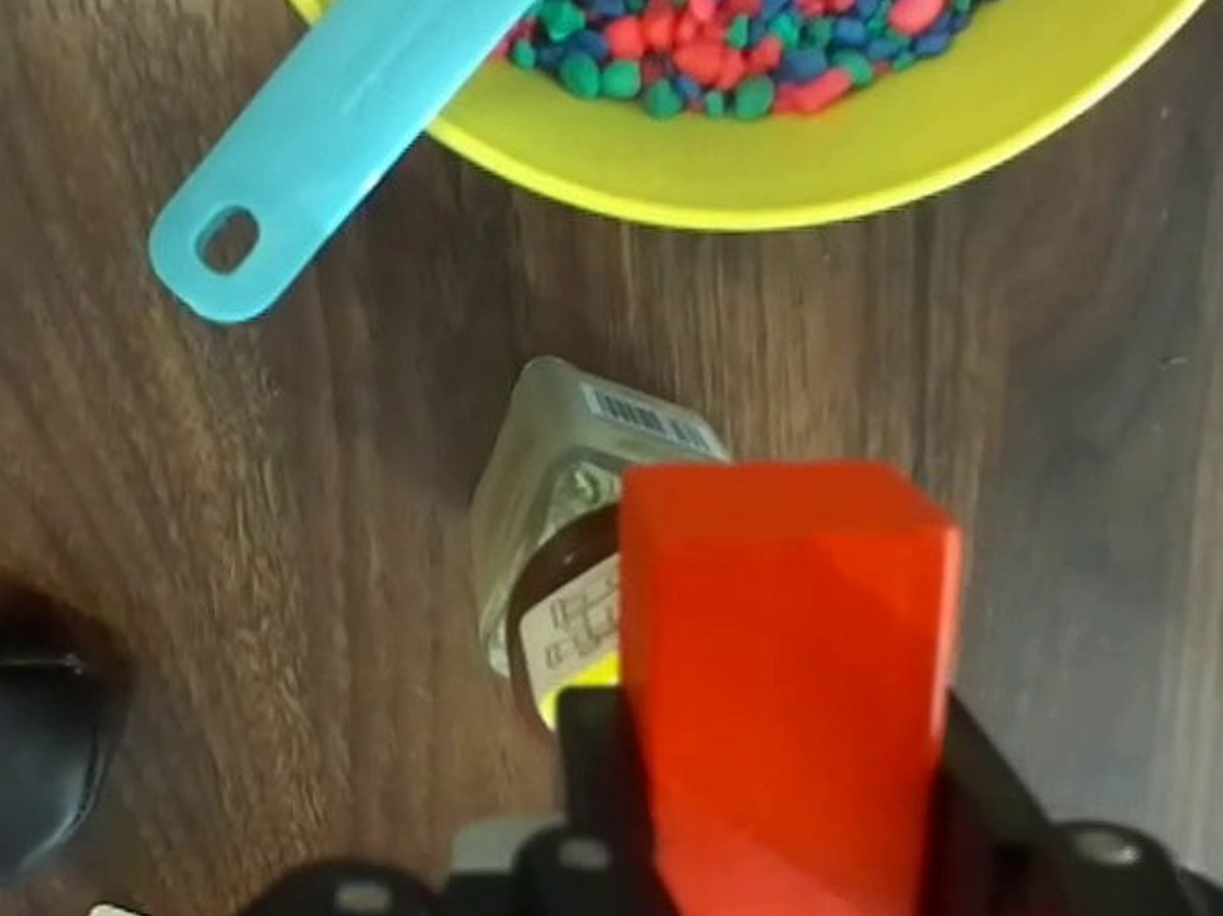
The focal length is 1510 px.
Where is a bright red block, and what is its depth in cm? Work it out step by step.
Pixel: (795, 669)
Opposite edges: (641, 763), (934, 772)
Size in the image = sqrt((934 - 641)**2 + (772 - 763)**2) = 293 px
Physical size ~ 2.8 cm
Depth = focal length * physical size / size in the image = 1510 * 2.8 / 293 = 14.4 cm
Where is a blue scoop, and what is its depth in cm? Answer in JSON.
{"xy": [341, 112], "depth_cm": 22.2}
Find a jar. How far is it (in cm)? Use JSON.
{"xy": [522, 481], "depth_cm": 27.1}
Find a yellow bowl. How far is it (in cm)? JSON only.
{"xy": [774, 182], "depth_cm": 24.5}
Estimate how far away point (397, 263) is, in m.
0.314
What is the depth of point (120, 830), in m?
0.363
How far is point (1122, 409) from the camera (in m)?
0.334
